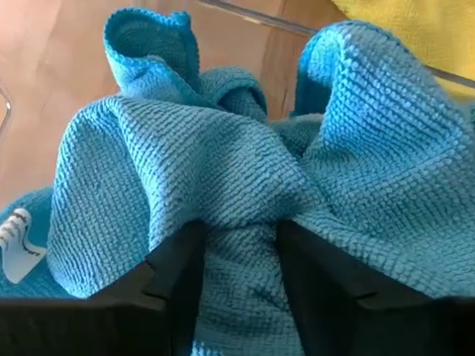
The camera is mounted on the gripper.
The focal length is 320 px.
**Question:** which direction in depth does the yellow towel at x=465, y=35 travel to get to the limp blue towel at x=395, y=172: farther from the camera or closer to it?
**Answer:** closer

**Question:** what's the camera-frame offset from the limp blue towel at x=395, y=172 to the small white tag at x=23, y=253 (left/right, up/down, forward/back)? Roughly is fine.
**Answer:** 130 mm to the left, 31 mm down and 32 mm forward

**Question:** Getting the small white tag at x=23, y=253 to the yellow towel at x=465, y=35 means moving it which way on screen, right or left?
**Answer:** right

